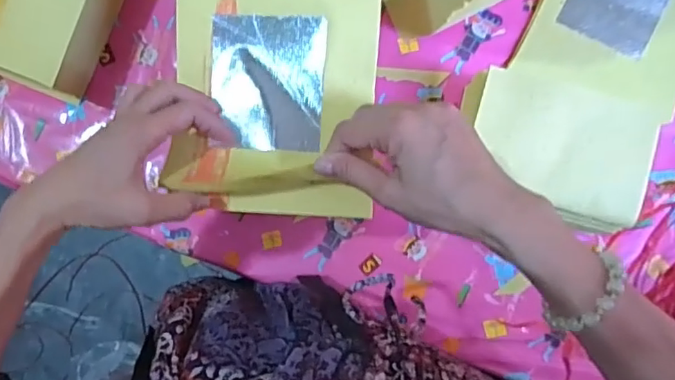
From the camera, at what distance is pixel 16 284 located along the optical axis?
0.33m

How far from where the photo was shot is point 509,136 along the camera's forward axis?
551mm

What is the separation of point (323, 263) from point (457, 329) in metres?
0.16

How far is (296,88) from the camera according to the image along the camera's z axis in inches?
17.50

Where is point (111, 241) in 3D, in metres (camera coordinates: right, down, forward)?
(-0.569, 0.129, 1.331)

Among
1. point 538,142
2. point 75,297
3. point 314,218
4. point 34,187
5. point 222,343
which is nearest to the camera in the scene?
point 34,187

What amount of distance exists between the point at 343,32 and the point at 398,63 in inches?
7.63

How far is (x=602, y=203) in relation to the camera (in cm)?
55.4

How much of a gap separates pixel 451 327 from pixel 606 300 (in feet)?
1.01

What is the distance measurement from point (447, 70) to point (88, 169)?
409mm

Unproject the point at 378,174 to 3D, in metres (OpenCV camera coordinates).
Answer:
(0.025, -0.010, 0.371)

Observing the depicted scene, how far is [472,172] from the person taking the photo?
1.148ft

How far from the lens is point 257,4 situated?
0.43 metres

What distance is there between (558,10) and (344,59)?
306 millimetres

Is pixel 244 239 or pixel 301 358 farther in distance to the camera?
pixel 244 239

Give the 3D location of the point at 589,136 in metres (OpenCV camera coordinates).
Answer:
(0.229, -0.050, 0.560)

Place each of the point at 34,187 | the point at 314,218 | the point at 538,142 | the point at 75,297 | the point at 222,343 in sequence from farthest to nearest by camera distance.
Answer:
the point at 75,297 → the point at 314,218 → the point at 538,142 → the point at 222,343 → the point at 34,187

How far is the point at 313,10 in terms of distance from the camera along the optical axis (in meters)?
0.44

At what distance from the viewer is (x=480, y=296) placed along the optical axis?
0.62 metres

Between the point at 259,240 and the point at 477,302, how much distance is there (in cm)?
23.9

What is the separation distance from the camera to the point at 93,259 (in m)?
1.33

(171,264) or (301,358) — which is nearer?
(301,358)
